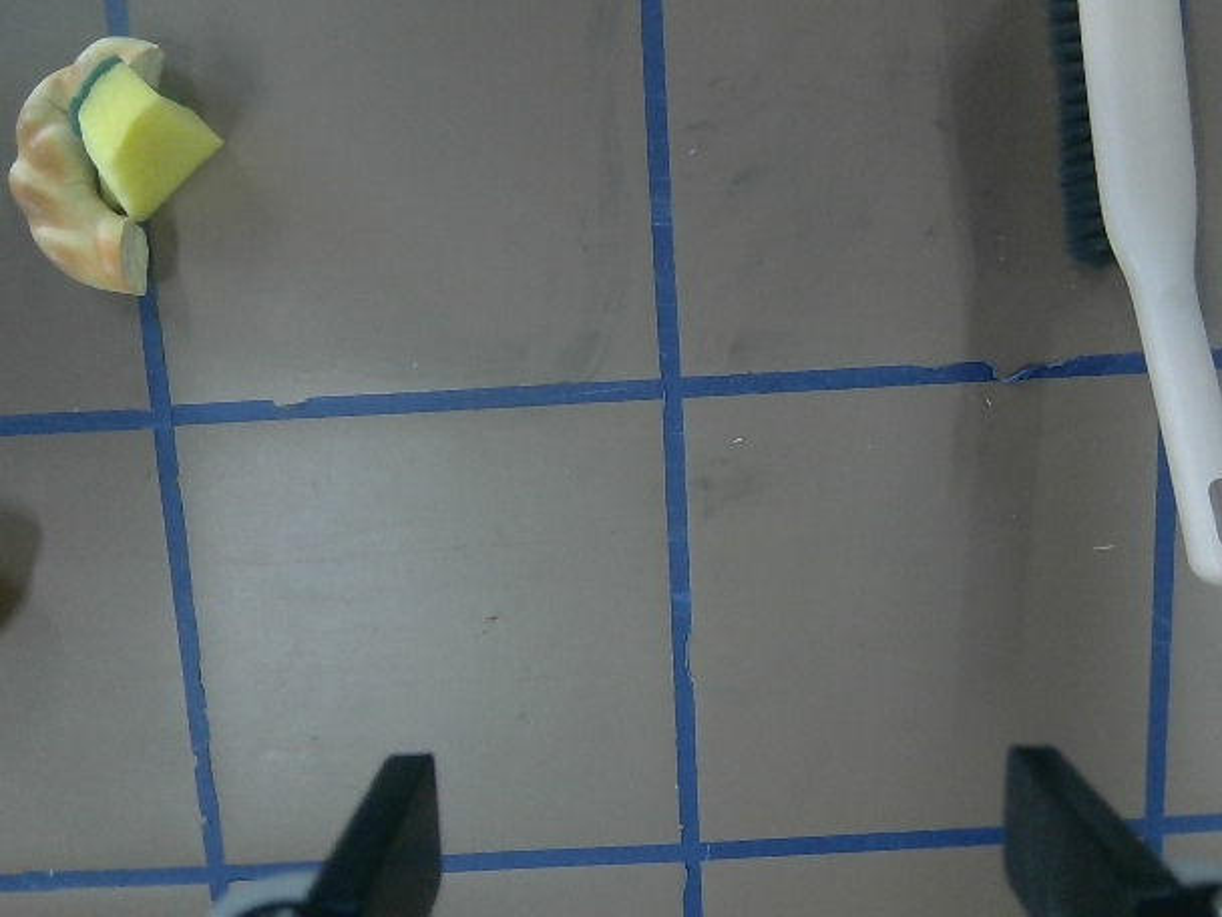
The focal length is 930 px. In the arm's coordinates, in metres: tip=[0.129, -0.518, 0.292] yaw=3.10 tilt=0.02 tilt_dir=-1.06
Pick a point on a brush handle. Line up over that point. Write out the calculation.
Brush handle: pixel (1216, 525)
Going straight down, the gripper lands at: (679, 506)
Offset right in the image ~ 0.210 m
Offset up in the image ~ 0.003 m
Image right, in the arm's axes = (cos(yaw), sin(yaw)) = (cos(3.10), sin(3.10)) = (-0.999, 0.042)
Image up, in the arm's axes = (-sin(yaw), cos(yaw)) = (-0.042, -0.999)
Move = offset right * image right + offset up * image up = 0.210 * (-0.999, 0.042) + 0.003 * (-0.042, -0.999) = (-0.210, 0.006) m
Goal = tip + move = (0.129, -0.518) + (-0.210, 0.006) = (-0.081, -0.512) m
Distance to move = sqrt((-0.210)**2 + 0.006**2) = 0.210 m
Lined up before moving (within 0.02 m)? 0.210 >= 0.02, so no
